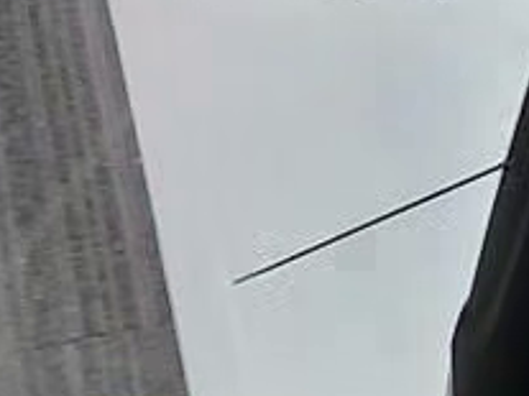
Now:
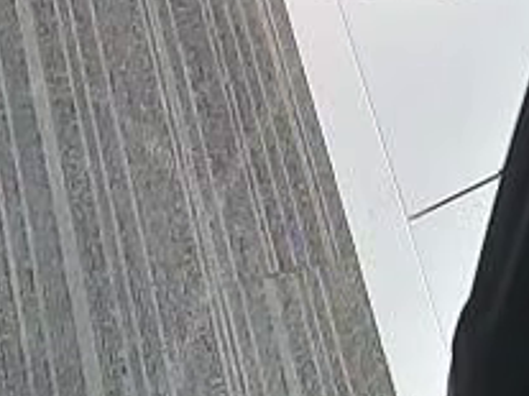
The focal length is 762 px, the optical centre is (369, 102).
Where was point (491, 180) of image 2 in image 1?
[317, 244]
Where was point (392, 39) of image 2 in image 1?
[237, 89]
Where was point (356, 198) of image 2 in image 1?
[178, 256]
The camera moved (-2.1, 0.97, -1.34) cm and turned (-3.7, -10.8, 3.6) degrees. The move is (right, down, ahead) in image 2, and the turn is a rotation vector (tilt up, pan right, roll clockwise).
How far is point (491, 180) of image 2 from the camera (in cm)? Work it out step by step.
In image 1: (317, 244)
Lens distortion: small
With the camera's turn undone = (317, 244) rotated by (3.7, 10.8, -3.6) degrees = (468, 193)
Parallax in x = 468 − 491 = -23 px
Pixels from centre = 468 − 369 = 99 px
Depth = (focal length × move right − pixels from centre × move ahead) / parallax = (762 × (-2.1) − 99 × (-1.34)) / (-23) = (-1600.2 − (-132.66)) / (-23) = -1467.54 / (-23) = 63.8 cm
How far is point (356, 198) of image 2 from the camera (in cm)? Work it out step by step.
In image 1: (178, 256)
Lens distortion: small
With the camera's turn undone = (178, 256) rotated by (3.7, 10.8, -3.6) degrees = (335, 209)
Parallax in x = 335 − 356 = -21 px
Pixels from centre = 335 − 369 = -34 px
Depth = (focal length × move right − pixels from centre × move ahead) / parallax = (762 × (-2.1) − (-34) × (-1.34)) / (-21) = (-1600.2 − 45.56) / (-21) = -1645.76 / (-21) = 78.4 cm
